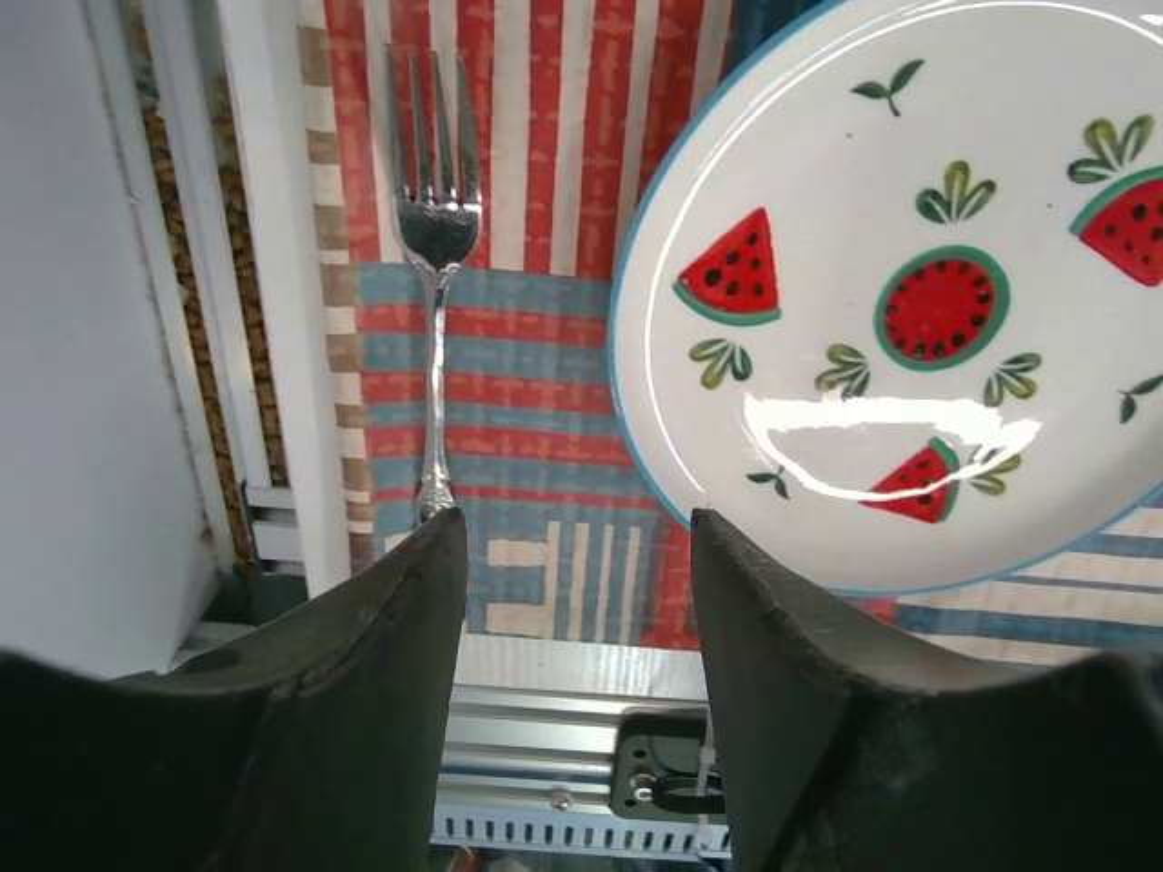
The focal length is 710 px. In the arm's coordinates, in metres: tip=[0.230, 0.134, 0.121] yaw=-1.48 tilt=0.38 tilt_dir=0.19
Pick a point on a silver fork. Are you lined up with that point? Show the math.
Silver fork: pixel (438, 209)
Spot straight below the gripper: (592, 344)
Gap right in the picture ≈ -0.046 m
Gap up in the picture ≈ 0.045 m
Picture right, in the arm's axes = (cos(yaw), sin(yaw)) = (cos(-1.48), sin(-1.48)) = (0.091, -0.996)
Picture up, in the arm's axes = (-sin(yaw), cos(yaw)) = (0.996, 0.091)
Move = gap right × picture right + gap up × picture up = -0.046 × (0.091, -0.996) + 0.045 × (0.996, 0.091) = (0.041, 0.050) m
Target = tip + move = (0.230, 0.134) + (0.041, 0.050) = (0.271, 0.184) m
Length of the move = √(0.041² + 0.050²) = 0.065 m
Lined up (within 0.02 m)? 0.065 ≥ 0.02, so no
